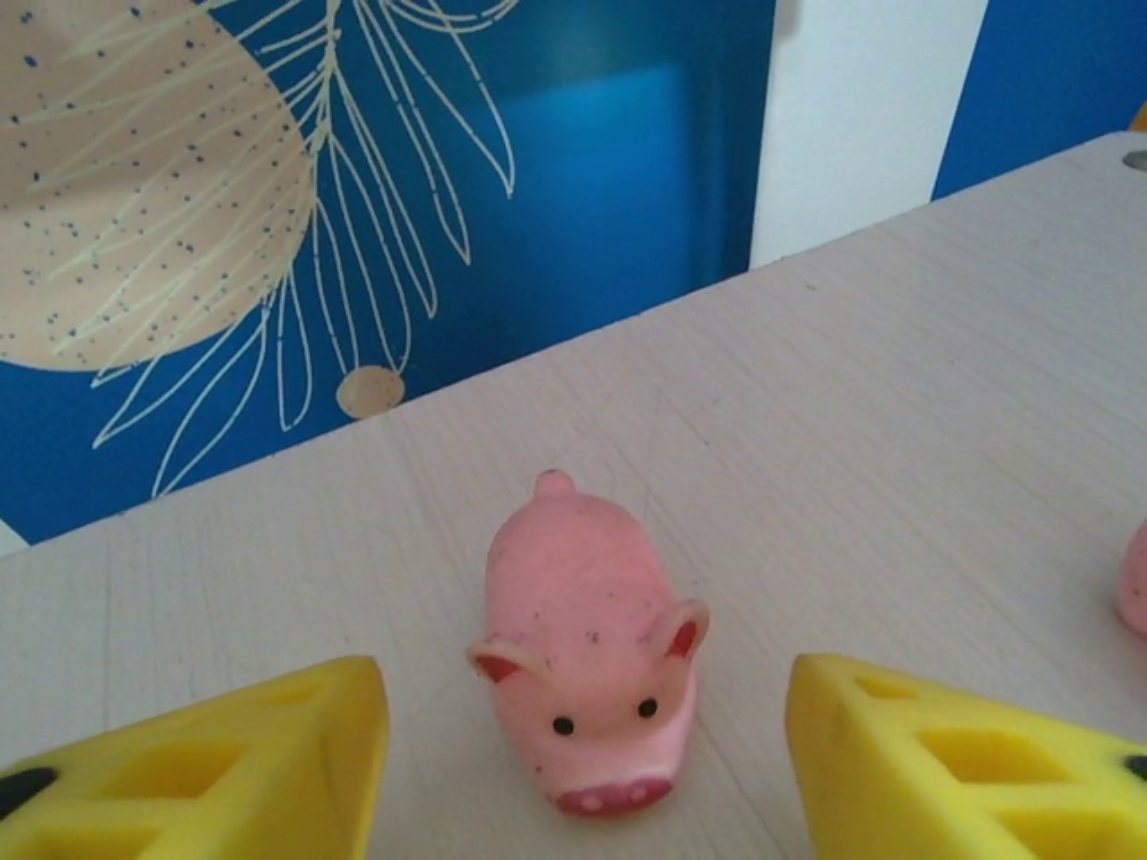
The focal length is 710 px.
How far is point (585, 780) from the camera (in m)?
0.092
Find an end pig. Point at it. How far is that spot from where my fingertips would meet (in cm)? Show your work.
Where the fingertips would meet: pixel (586, 691), depth ≈ 9.4 cm
End pig: pixel (583, 619), depth ≈ 9.6 cm
Ahead = object depth − fingertip depth = 9.6 − 9.4 = 0.2 cm
Right of the fingertips ≈ 0.0 cm
Down from the fingertips ≈ -0.9 cm
Total distance = √(ahead² + right² + down²) = √(0.2² + 0.0² + (-0.9)²) = 0.9 cm
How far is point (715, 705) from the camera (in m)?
0.112
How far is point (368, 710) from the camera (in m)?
0.088
